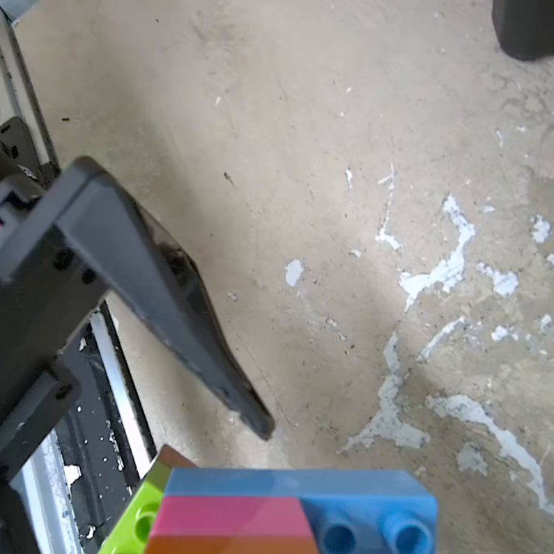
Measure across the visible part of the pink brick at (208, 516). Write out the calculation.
Physical size ≈ 3.0 cm
Edge pixels: (156, 517), (304, 516)
Apparent size = √((304 - 156)² + (517 - 516)²) = 148 px
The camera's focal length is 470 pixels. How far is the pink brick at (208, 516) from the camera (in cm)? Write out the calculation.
Depth = focal length × physical size / apparent size = 470 × 3.0 / 148 = 9.5 cm
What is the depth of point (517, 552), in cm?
21.6
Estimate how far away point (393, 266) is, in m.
0.281
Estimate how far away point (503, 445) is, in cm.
23.2
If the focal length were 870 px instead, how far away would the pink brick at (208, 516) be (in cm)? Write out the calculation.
Depth = focal length × physical size / apparent size = 870 × 3.0 / 148 = 17.6 cm
